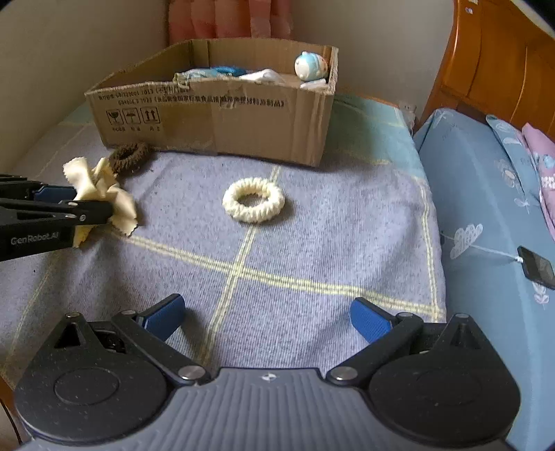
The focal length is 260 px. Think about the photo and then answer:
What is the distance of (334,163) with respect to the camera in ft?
0.78

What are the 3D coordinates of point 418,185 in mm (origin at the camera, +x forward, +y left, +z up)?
(231, -152, 54)

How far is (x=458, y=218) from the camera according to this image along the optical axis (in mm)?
550

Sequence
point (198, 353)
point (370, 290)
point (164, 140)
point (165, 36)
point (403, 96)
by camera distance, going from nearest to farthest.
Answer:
point (198, 353) → point (370, 290) → point (164, 140) → point (165, 36) → point (403, 96)

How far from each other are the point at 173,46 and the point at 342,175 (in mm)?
336

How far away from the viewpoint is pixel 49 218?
0.12 metres

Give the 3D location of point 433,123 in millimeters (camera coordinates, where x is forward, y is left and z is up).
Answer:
(745, -602, 427)

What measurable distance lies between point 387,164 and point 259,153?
0.436ft

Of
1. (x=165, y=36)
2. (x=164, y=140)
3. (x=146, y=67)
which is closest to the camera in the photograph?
(x=164, y=140)

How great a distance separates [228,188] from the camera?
21.4 centimetres

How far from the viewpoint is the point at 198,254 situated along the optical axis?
0.18m

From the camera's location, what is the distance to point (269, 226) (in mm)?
193

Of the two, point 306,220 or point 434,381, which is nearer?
point 434,381

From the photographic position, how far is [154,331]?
9.6 cm

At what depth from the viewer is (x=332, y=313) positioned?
0.495ft

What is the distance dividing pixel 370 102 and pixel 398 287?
12.50 inches

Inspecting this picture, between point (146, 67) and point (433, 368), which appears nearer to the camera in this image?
point (433, 368)

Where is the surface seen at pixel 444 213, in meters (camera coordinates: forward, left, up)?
(0.624, -0.503, 0.073)

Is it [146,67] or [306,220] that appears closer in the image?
[306,220]

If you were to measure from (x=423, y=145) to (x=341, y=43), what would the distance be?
0.52 meters

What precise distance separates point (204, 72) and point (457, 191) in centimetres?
67.4

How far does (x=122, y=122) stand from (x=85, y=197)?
0.10 metres

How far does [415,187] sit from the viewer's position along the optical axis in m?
0.23
